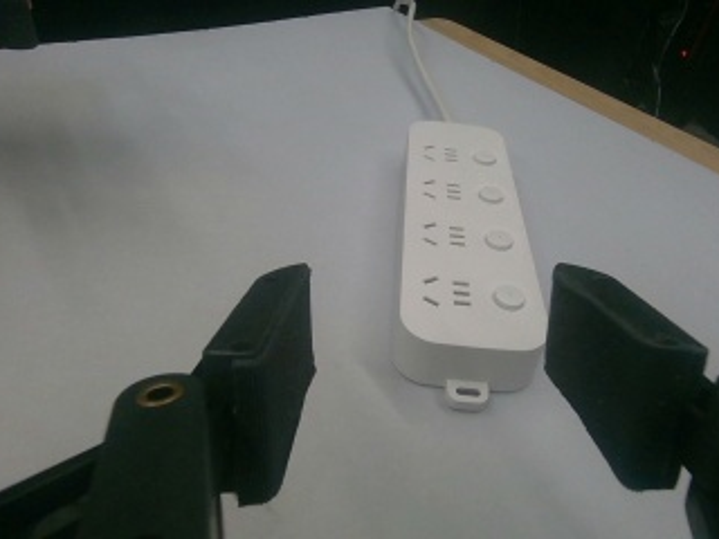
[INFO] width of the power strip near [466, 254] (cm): 6.6
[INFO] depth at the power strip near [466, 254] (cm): 24.5
